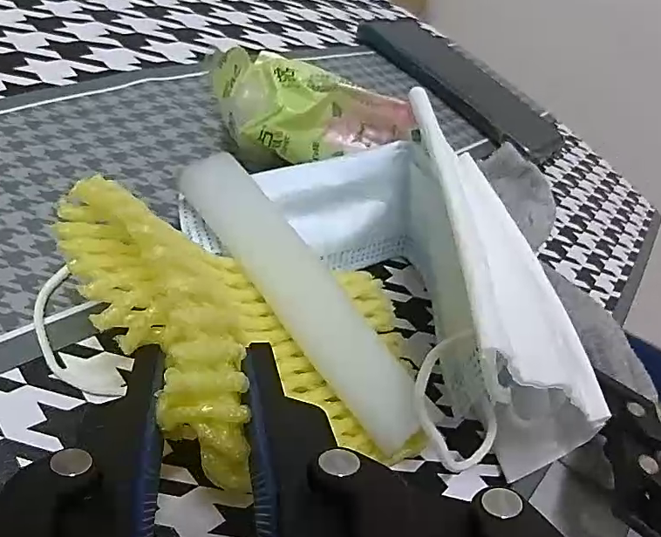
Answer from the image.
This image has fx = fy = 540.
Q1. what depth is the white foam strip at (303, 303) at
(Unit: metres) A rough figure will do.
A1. ~0.15 m

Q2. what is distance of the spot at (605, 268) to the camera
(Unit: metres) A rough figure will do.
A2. ~0.29 m

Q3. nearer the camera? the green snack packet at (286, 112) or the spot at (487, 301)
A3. The spot at (487, 301)

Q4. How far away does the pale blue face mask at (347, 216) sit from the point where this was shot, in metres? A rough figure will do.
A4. ~0.19 m

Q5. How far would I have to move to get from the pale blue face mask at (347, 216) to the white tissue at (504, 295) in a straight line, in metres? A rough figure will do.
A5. ~0.07 m

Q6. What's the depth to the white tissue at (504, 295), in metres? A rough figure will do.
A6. ~0.14 m

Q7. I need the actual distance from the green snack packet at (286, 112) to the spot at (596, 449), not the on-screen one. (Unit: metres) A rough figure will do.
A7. ~0.18 m

